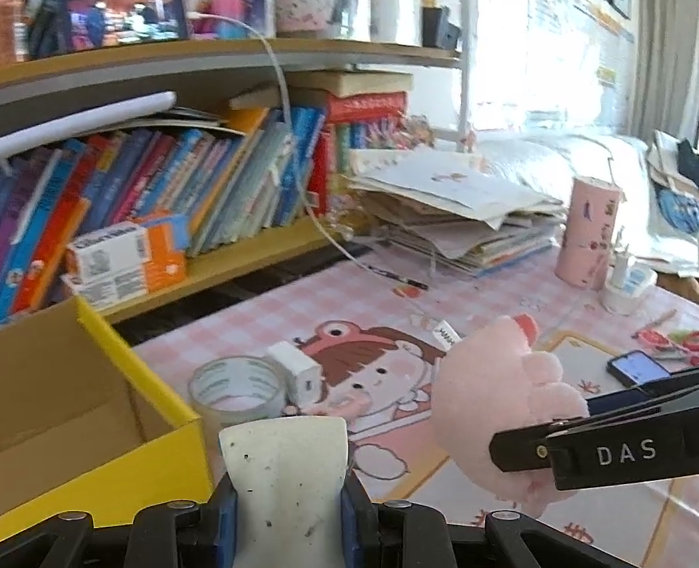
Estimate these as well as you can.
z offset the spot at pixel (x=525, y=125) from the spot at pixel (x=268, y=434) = 168.4 centimeters
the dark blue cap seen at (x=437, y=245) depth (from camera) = not in this picture
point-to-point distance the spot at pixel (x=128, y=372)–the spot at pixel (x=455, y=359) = 21.6 centimeters
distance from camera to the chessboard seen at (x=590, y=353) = chessboard not visible
